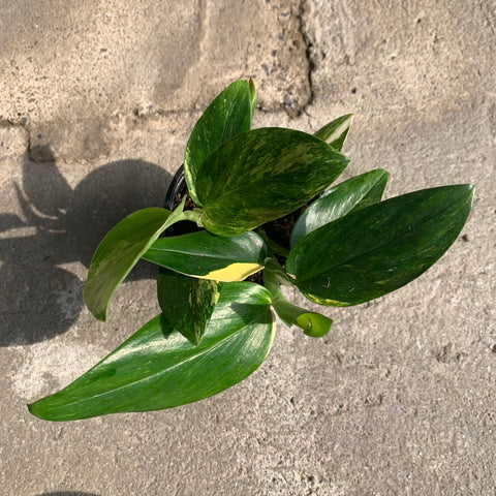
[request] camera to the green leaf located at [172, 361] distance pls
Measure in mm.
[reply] about 518 mm
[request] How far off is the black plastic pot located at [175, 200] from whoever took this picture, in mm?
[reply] about 623 mm
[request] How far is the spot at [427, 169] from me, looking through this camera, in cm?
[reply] about 75.3 cm
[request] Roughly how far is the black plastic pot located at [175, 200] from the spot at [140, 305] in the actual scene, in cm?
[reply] about 13.8 cm
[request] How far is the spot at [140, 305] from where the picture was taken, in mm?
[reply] about 715 mm
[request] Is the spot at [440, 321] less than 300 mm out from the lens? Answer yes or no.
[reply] no
